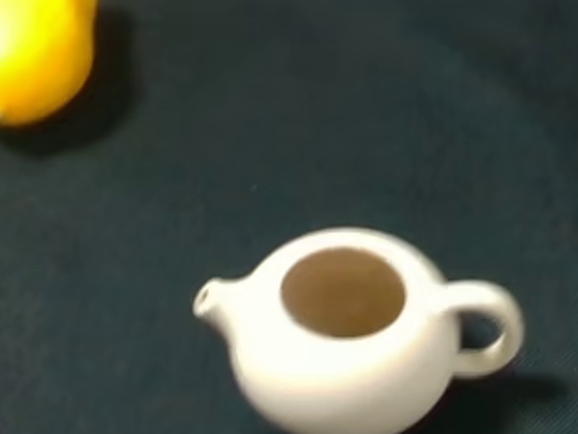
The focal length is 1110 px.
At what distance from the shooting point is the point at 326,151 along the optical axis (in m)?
0.554

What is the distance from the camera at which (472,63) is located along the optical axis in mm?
597

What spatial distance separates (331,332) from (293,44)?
0.714 ft

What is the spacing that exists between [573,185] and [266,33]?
194 millimetres

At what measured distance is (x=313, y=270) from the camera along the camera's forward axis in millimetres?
436

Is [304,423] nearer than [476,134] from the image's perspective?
Yes

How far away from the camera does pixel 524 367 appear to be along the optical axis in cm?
45.8

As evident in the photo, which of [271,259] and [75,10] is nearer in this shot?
[271,259]

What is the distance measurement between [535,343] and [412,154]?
127 millimetres

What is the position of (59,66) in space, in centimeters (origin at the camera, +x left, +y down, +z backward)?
(10.9, -7.1, -55.3)

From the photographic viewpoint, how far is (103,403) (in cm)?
45.7

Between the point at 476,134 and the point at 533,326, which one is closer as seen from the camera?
the point at 533,326

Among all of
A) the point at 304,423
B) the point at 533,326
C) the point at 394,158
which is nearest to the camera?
the point at 304,423

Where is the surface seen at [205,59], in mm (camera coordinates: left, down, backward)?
(44, -84, -607)

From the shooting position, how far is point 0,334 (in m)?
0.484

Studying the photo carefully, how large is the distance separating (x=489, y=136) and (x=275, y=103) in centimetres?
11.2

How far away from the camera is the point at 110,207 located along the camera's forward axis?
532 millimetres

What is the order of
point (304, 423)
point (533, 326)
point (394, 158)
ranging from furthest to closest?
1. point (394, 158)
2. point (533, 326)
3. point (304, 423)

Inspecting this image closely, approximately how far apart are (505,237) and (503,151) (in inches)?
2.31

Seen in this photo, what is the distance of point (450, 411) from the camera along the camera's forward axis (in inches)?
17.54

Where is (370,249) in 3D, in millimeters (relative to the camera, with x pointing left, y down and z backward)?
(-32, 13, -434)

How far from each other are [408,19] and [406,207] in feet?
0.481

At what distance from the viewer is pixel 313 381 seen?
40.0cm
